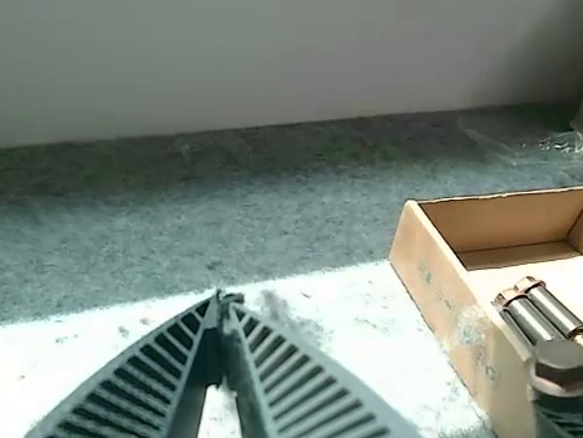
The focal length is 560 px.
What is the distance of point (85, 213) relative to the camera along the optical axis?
1.290ft

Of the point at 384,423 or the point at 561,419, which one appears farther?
the point at 561,419

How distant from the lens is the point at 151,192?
42.2cm

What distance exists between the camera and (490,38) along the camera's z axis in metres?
0.551

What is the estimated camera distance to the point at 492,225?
0.394 metres

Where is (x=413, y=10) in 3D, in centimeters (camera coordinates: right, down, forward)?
(10.5, -18.1, 50.3)

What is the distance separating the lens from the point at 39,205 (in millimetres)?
395

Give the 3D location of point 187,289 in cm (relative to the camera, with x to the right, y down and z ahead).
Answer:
(-6.4, 4.3, 34.5)

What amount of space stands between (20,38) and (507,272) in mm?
381

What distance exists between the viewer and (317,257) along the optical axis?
38.3 centimetres

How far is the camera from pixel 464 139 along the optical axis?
21.40 inches

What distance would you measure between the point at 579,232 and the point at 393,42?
22.5 cm

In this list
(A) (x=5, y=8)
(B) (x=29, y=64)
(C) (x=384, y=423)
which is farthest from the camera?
(B) (x=29, y=64)

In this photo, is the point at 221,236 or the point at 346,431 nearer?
the point at 346,431

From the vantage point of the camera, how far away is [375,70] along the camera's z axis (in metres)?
0.529

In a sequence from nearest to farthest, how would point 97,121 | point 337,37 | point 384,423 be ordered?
point 384,423 < point 97,121 < point 337,37

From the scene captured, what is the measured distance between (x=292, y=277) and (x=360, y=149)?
0.186 meters

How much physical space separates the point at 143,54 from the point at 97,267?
18.6 centimetres

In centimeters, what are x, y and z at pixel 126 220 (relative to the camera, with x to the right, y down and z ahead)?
(-11.6, 0.1, 39.2)

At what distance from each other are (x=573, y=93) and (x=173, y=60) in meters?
0.439

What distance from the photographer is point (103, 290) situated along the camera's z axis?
1.100ft

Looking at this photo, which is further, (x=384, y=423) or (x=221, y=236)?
(x=221, y=236)

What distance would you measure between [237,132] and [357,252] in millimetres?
183
